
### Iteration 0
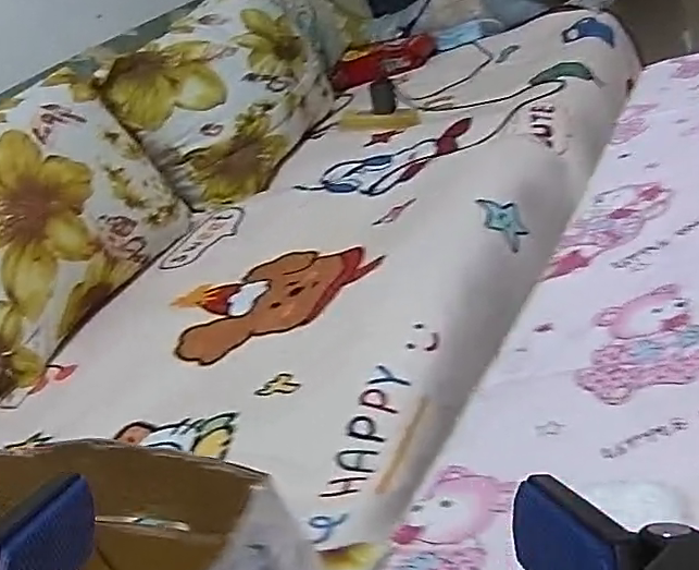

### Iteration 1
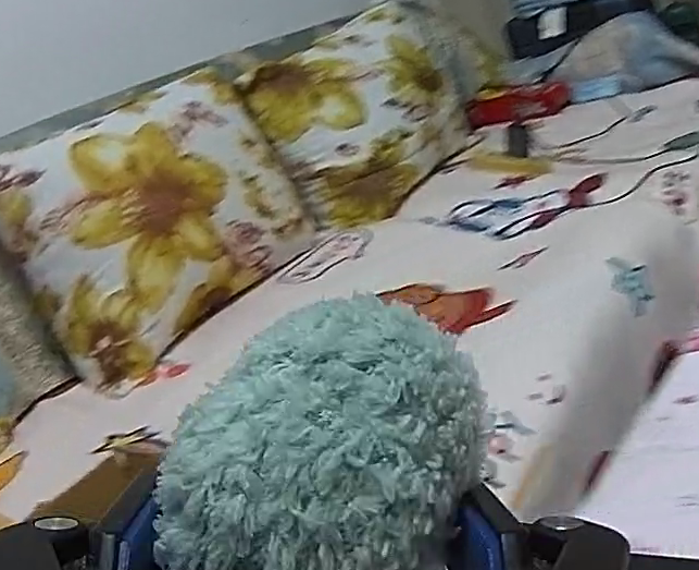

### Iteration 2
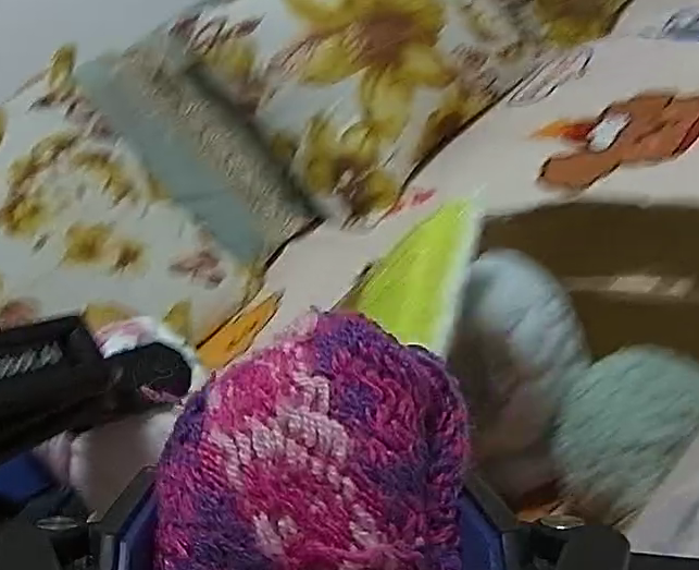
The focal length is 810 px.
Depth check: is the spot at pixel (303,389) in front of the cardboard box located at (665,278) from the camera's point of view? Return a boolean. true
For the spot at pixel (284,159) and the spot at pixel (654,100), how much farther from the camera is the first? 0.172 m
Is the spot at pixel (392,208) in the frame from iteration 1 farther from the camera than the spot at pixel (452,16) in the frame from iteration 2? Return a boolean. true
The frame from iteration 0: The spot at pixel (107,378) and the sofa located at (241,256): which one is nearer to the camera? the spot at pixel (107,378)
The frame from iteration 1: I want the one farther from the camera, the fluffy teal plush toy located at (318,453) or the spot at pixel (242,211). the spot at pixel (242,211)
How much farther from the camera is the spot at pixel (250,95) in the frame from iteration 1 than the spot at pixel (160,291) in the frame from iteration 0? 0.270 m
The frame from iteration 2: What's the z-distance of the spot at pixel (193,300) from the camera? 0.904 m
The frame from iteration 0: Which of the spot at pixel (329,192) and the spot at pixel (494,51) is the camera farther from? the spot at pixel (494,51)
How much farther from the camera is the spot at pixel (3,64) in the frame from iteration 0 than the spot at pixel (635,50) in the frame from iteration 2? 0.337 m
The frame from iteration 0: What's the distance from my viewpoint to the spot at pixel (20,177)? 1.090 m
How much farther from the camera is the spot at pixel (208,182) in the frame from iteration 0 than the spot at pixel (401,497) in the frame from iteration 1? 1.270 m
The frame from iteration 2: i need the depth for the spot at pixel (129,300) 0.860 m
